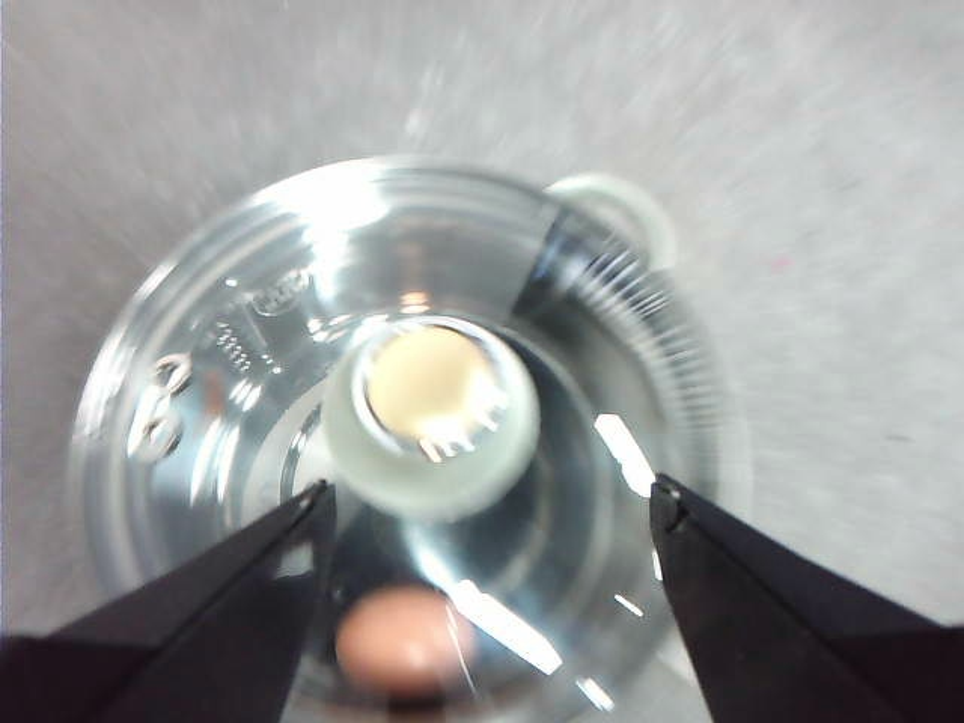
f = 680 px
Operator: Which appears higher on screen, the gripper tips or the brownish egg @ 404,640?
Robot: the gripper tips
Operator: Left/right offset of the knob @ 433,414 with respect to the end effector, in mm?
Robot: 18 mm left
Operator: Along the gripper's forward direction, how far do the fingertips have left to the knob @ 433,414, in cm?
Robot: 7.5 cm
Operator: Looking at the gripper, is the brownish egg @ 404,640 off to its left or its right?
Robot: left
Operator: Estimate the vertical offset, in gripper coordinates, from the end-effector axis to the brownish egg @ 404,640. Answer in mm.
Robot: 135 mm down
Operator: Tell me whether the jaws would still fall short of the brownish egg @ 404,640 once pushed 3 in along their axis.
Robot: yes
